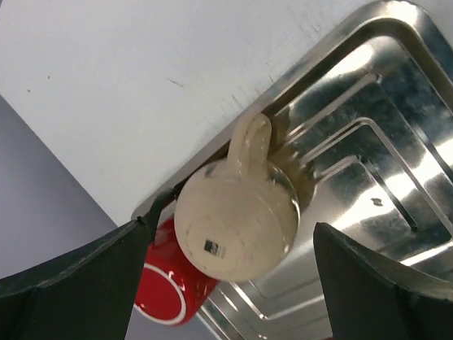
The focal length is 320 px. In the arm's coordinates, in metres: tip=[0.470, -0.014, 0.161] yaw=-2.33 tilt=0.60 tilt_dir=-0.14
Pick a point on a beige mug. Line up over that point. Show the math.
Beige mug: pixel (237, 211)
Going straight down, the gripper lands at: (299, 148)
Error right in the image ≈ -0.023 m
Error up in the image ≈ -0.026 m
Image right, in the arm's axes = (cos(yaw), sin(yaw)) = (cos(-2.33), sin(-2.33)) = (-0.688, -0.725)
Image up, in the arm's axes = (-sin(yaw), cos(yaw)) = (0.725, -0.688)
Move = error right · image right + error up · image up = -0.023 · (-0.688, -0.725) + (-0.026) · (0.725, -0.688) = (-0.003, 0.035) m
Goal = tip + move = (0.470, -0.014) + (-0.003, 0.035) = (0.467, 0.021) m
Distance to move = √((-0.003)² + 0.035²) = 0.035 m
Already lined up (within 0.02 m)? 0.035 ≥ 0.02, so no
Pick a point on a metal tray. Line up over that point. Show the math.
Metal tray: pixel (380, 115)
Going straight down, the gripper lands at: (299, 148)
Error right in the image ≈ 0.060 m
Error up in the image ≈ 0.033 m
Image right, in the arm's axes = (cos(yaw), sin(yaw)) = (cos(-2.33), sin(-2.33)) = (-0.688, -0.725)
Image up, in the arm's axes = (-sin(yaw), cos(yaw)) = (0.725, -0.688)
Move = error right · image right + error up · image up = 0.060 · (-0.688, -0.725) + 0.033 · (0.725, -0.688) = (-0.017, -0.066) m
Goal = tip + move = (0.470, -0.014) + (-0.017, -0.066) = (0.453, -0.080) m
Distance to move = √((-0.017)² + (-0.066)²) = 0.068 m
Already lined up (within 0.02 m)? 0.068 ≥ 0.02, so no
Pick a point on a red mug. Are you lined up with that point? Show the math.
Red mug: pixel (173, 289)
Going straight down, the gripper lands at: (299, 148)
Error right in the image ≈ -0.081 m
Error up in the image ≈ -0.111 m
Image right, in the arm's axes = (cos(yaw), sin(yaw)) = (cos(-2.33), sin(-2.33)) = (-0.688, -0.725)
Image up, in the arm's axes = (-sin(yaw), cos(yaw)) = (0.725, -0.688)
Move = error right · image right + error up · image up = -0.081 · (-0.688, -0.725) + (-0.111) · (0.725, -0.688) = (-0.025, 0.135) m
Goal = tip + move = (0.470, -0.014) + (-0.025, 0.135) = (0.445, 0.121) m
Distance to move = √((-0.025)² + 0.135²) = 0.137 m
Lined up (within 0.02 m)? 0.137 ≥ 0.02, so no
